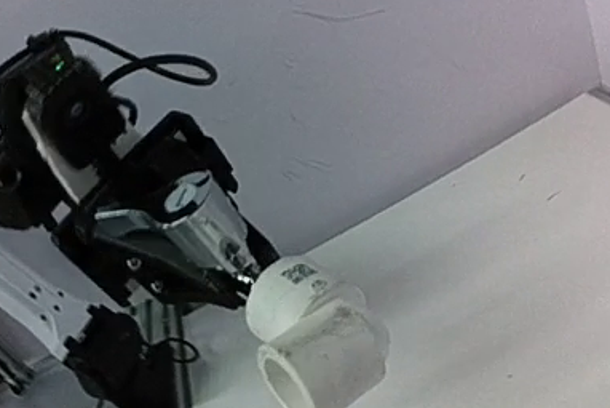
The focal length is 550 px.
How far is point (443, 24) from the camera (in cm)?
67.5
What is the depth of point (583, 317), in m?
0.465
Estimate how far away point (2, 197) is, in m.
0.371
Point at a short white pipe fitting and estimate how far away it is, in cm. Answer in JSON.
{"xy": [321, 356], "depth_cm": 17.0}
